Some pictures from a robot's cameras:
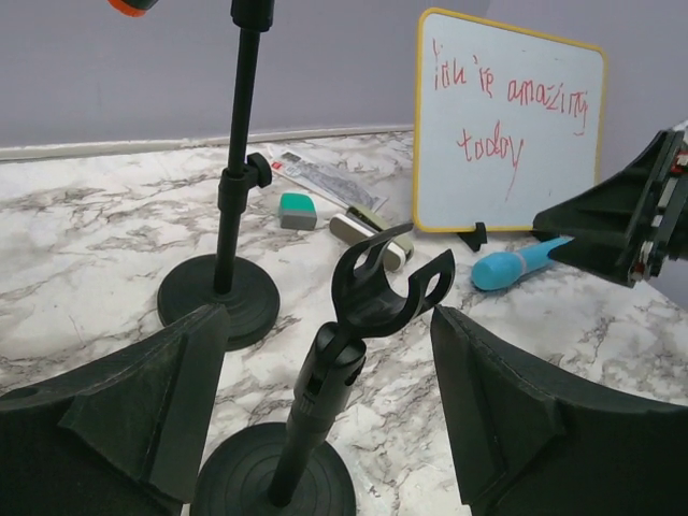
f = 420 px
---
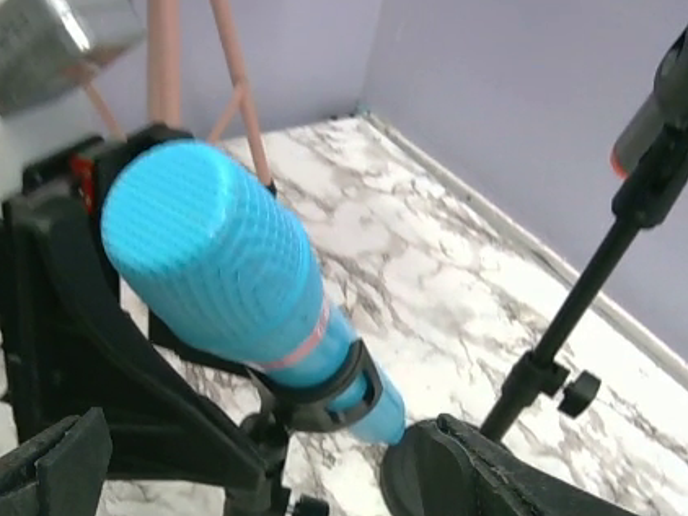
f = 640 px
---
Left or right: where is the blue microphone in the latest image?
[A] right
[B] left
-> B
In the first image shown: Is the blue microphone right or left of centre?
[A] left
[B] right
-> B
